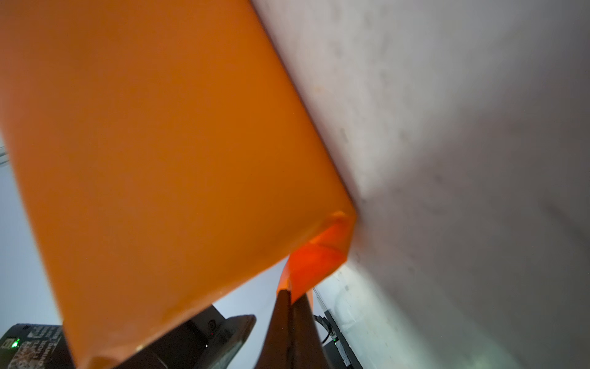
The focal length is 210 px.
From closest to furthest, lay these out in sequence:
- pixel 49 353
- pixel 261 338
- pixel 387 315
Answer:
pixel 387 315 → pixel 49 353 → pixel 261 338

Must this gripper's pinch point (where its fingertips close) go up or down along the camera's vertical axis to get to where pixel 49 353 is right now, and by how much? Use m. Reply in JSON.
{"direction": "down", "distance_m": 0.077}

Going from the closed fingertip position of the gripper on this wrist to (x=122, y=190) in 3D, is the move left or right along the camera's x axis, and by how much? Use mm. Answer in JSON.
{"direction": "left", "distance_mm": 44}

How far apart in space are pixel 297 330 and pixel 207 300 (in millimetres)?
30

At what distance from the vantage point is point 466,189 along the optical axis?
1.11 inches

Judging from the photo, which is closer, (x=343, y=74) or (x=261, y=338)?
(x=343, y=74)

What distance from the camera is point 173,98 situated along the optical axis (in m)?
0.05

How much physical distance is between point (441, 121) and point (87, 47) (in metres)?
0.08

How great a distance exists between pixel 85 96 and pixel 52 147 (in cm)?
1.5

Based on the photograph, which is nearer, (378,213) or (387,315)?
(378,213)

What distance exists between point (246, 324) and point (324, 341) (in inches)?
11.45

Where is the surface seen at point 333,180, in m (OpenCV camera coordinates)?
(0.013, 0.001, 0.063)

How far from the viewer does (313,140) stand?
0.06 meters

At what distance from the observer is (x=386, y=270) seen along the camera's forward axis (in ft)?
0.21

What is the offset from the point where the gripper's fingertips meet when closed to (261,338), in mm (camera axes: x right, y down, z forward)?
(-83, 369, 488)

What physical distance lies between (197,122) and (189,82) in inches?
0.40

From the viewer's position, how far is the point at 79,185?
0.181ft

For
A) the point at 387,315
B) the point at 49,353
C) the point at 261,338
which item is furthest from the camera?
the point at 261,338

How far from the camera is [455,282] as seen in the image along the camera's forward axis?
3.8 cm

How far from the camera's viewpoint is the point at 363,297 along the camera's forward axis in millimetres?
106

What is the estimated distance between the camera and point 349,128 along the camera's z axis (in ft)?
0.15

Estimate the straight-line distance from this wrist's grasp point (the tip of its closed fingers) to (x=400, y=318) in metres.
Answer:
0.04

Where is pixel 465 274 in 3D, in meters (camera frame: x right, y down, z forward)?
(0.030, 0.015, 0.035)

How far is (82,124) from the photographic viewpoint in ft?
0.18

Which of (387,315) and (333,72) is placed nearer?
(333,72)

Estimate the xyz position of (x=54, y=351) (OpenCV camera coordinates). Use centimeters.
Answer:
(-18.7, 12.8, 16.4)
